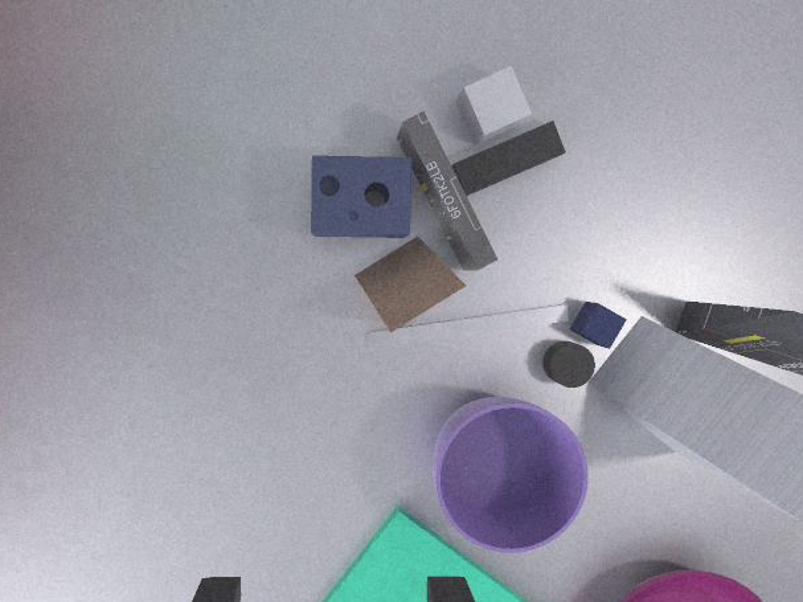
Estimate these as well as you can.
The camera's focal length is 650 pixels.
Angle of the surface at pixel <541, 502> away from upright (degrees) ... 10°
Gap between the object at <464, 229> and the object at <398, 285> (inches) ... 0.6 inches
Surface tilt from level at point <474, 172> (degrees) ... 0°
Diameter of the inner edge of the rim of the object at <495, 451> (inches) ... 4.0 inches
